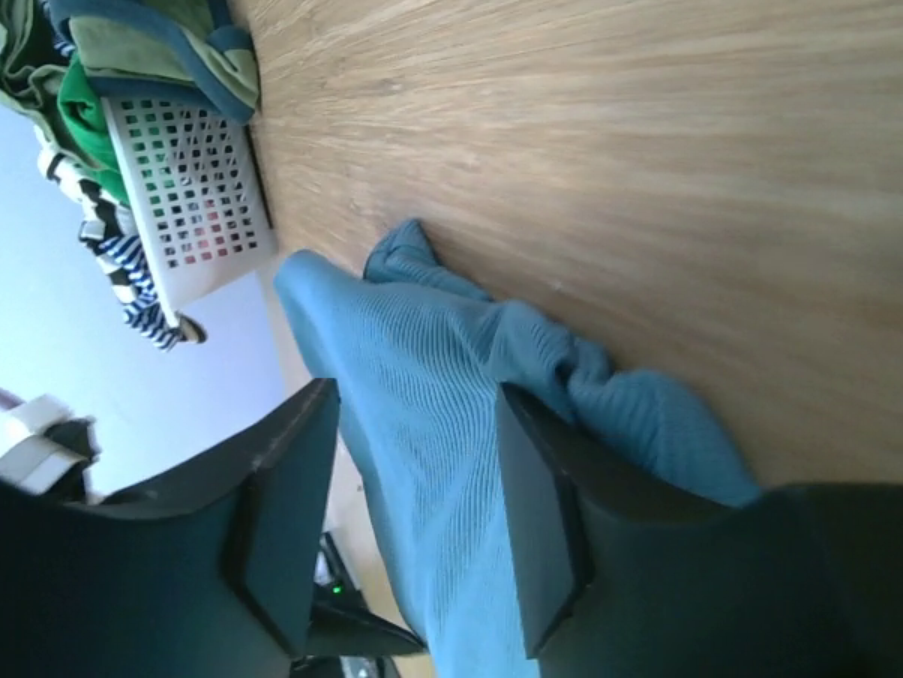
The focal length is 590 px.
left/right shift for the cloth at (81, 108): Left 9.5 in.
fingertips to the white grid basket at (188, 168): 15.9 in.
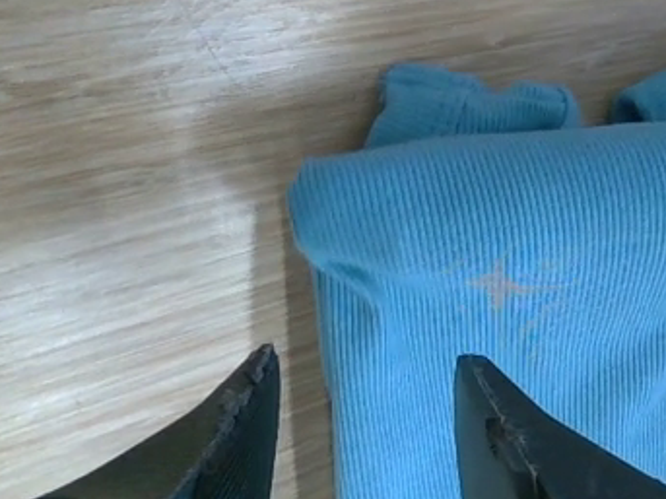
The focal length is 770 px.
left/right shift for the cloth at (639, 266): Right 2.5 in.
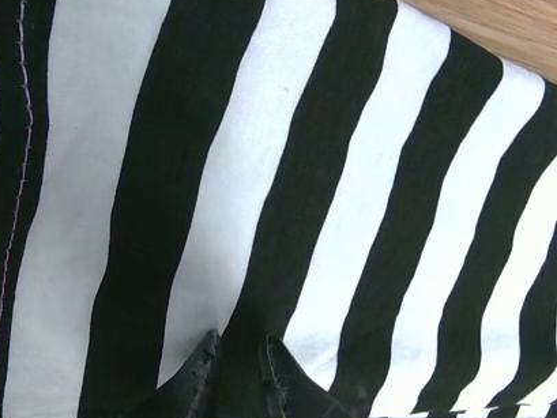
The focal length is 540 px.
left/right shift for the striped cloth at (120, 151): Left 1.0 in.
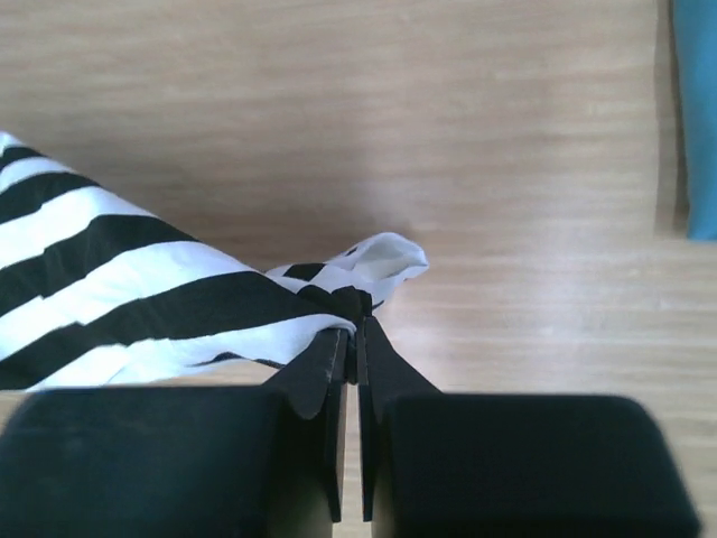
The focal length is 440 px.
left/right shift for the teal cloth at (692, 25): Right 6.7 in.
